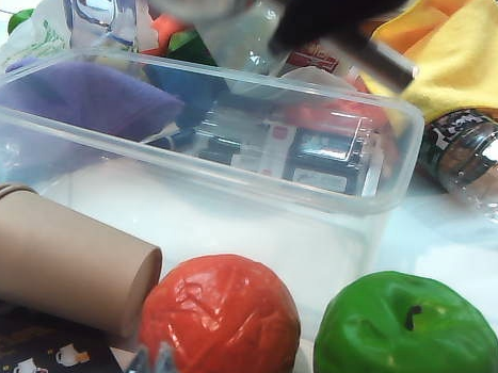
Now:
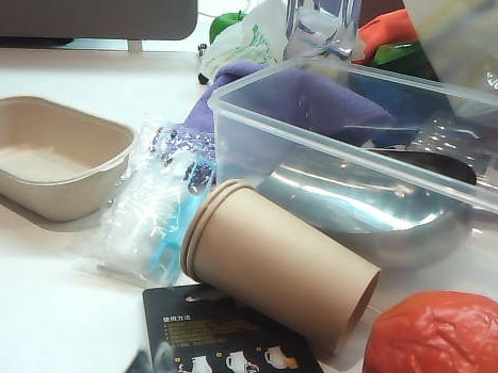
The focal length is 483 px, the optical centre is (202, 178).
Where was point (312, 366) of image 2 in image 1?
[106, 354]
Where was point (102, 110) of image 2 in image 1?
out of view
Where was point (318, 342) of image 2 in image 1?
[109, 330]
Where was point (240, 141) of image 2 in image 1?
[10, 142]
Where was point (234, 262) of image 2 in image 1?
[9, 269]
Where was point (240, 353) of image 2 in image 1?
[29, 360]
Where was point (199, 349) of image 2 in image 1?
out of view
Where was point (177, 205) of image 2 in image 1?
out of view
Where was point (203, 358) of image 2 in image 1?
out of view
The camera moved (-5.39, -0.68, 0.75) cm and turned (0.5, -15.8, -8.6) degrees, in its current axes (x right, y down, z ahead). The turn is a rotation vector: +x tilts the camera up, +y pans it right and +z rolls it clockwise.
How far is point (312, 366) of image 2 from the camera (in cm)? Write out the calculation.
Match in image 1: (106, 354)
Lens distortion: small
Without the rotation = (106, 354) rotated by (-0.5, 15.8, 8.6) degrees = (215, 349)
Parallax in x = 215 - 312 = -97 px
Pixels from centre = 215 - 202 = 13 px
Depth = (focal length × move right - pixels from centre × move ahead) / parallax = (483 × (-5.39) - 13 × 0.75) / (-97) = (-2603.37 - 9.75) / (-97) = -2613.12 / (-97) = 26.9 cm
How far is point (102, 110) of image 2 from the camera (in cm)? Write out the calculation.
Match in image 1: out of view, so can't triangulate
Depth by eye ≈ 58.2 cm
